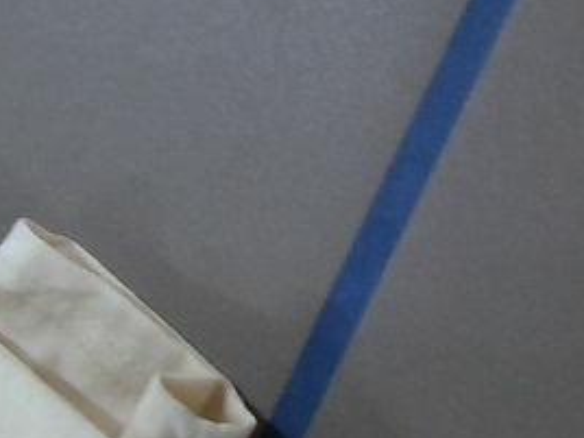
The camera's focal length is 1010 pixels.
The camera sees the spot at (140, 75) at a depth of 26.5 centimeters.
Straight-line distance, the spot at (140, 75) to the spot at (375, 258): 8.1 centimeters.
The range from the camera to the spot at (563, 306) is 21.2 centimeters.
